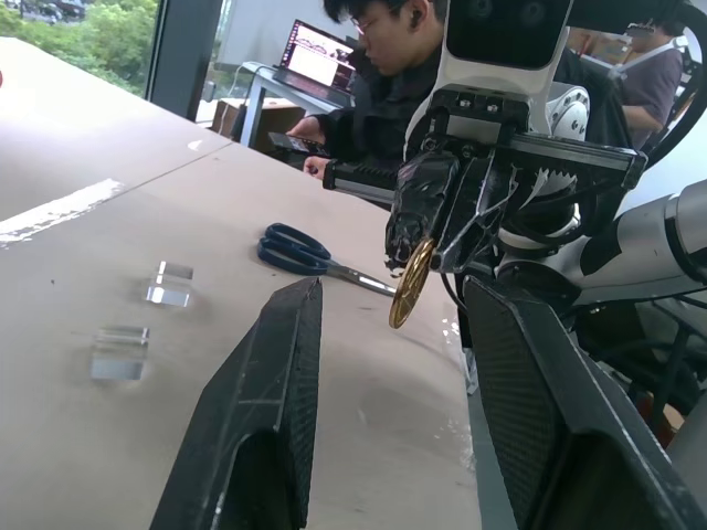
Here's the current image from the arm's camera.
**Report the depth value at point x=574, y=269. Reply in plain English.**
The distance from the camera to point x=574, y=269 is 33.1cm.

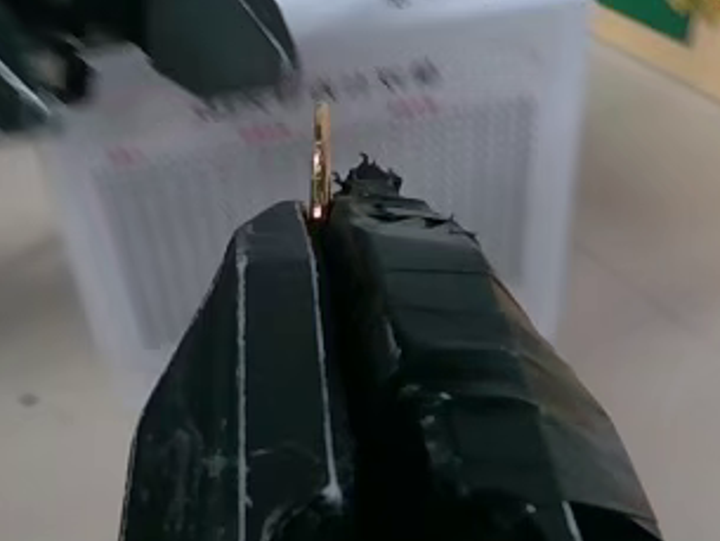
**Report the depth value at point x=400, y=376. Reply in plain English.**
The distance from the camera to point x=400, y=376 is 6.6cm.

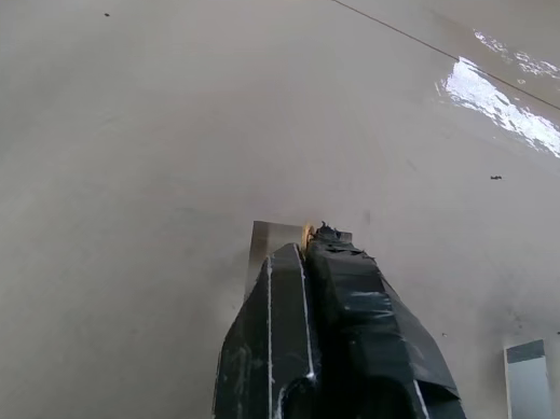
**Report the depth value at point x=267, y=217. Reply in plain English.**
The distance from the camera to point x=267, y=217 is 13.7cm.

